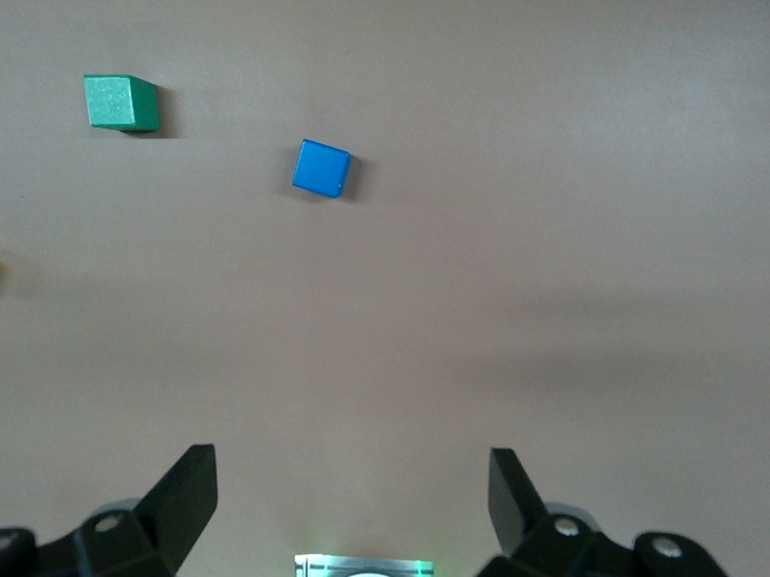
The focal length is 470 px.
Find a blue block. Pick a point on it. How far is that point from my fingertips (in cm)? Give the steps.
Where the fingertips would meet: pixel (357, 459), depth ~ 16.4 cm
Blue block: pixel (321, 162), depth ~ 48.2 cm
Forward = object depth - fingertip depth = 48.2 - 16.4 = 31.8 cm
Right of the fingertips ~ -5.8 cm
Down from the fingertips ~ -19.2 cm
Straight-line distance = sqrt(forward**2 + right**2 + down**2) = sqrt(31.8**2 + (-5.8)**2 + (-19.2)**2) = 37.6 cm
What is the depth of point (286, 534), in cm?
63.1
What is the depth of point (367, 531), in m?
0.628
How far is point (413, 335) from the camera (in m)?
0.568
